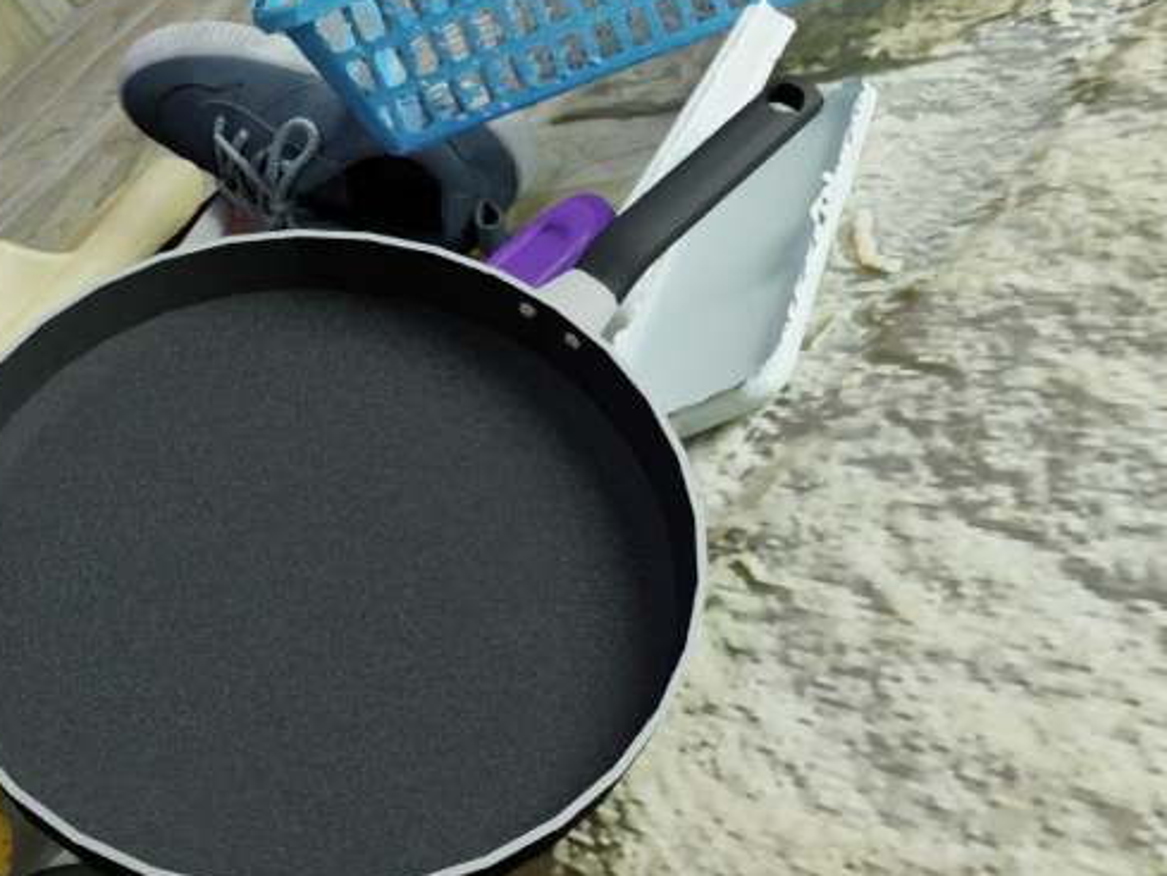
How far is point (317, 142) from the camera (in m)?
1.025
